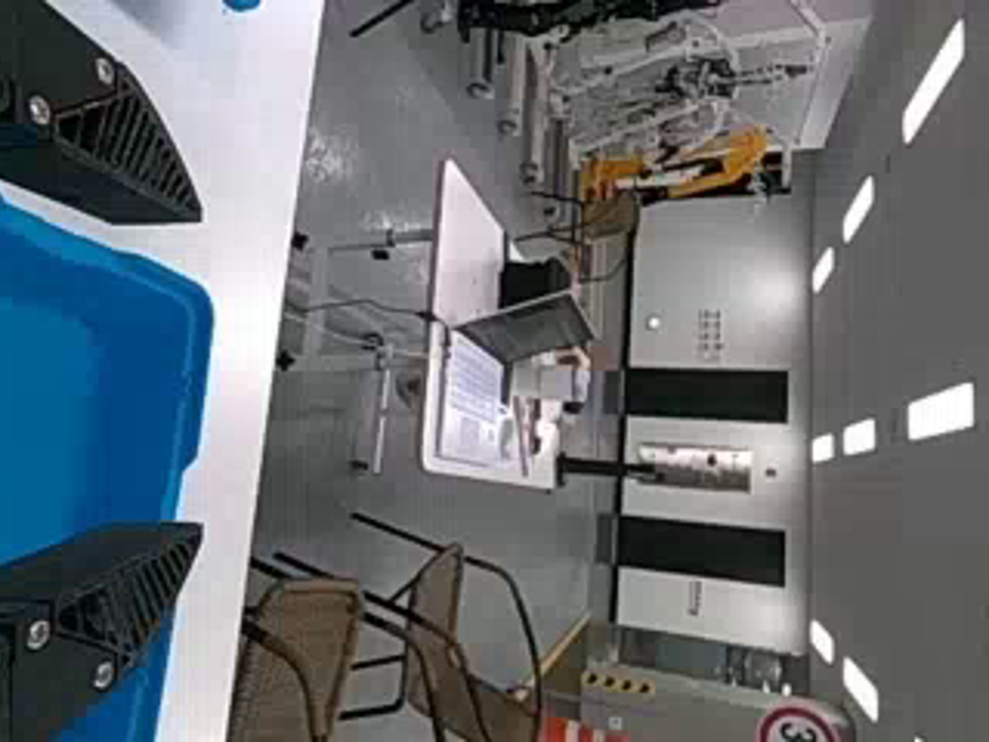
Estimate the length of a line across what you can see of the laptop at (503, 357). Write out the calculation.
Real size: about 33.5 cm
Edges: (440, 440), (551, 296)
Size in pixels = sqrt((551 - 440)^2 + (440 - 296)^2) = 182 px
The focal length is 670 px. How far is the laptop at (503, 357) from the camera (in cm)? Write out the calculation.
Depth = focal length * real size / size in pixels = 670 * 33.5 / 182 = 123.3 cm
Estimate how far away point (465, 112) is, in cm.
344.1
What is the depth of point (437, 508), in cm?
327.8
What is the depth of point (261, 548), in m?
1.965
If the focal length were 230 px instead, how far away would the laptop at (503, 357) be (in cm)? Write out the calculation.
Depth = focal length * real size / size in pixels = 230 * 33.5 / 182 = 42.3 cm
